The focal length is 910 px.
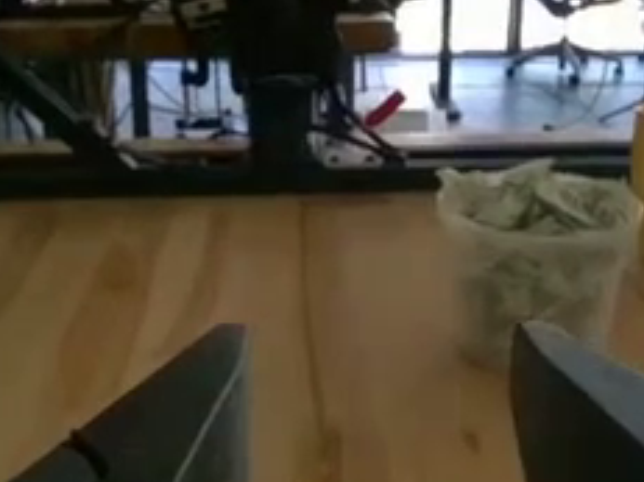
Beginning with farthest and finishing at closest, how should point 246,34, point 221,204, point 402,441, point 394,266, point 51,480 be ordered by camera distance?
point 221,204 > point 394,266 > point 246,34 > point 402,441 > point 51,480

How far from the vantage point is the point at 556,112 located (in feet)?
12.781

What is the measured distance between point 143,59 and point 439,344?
132.9cm

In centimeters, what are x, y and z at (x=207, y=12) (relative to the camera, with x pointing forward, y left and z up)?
(57.6, 7.3, 14.6)

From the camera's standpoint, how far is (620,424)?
0.081 m

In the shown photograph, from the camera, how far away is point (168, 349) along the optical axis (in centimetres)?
50.8

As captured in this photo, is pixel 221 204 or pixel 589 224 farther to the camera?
pixel 221 204

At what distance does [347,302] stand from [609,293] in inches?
6.62

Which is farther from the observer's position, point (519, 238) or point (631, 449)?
point (519, 238)

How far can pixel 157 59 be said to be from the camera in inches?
67.82

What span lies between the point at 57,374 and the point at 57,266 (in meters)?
0.157

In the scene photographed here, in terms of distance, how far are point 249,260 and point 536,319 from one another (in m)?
0.237

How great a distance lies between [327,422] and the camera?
0.441 metres

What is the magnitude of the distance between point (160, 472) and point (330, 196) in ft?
2.269

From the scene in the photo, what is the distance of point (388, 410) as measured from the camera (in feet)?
1.473

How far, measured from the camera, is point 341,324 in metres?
0.538

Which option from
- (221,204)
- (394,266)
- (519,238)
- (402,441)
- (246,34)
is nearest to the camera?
(402,441)

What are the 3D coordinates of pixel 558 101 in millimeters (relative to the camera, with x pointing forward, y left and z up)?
(4107, -1071, 632)

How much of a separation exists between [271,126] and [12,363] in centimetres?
33.2

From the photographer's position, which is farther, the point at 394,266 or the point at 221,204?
the point at 221,204

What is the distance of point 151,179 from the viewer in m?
0.756

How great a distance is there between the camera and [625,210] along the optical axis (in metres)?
0.489

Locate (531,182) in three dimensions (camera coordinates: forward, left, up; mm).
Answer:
(491, -113, 32)
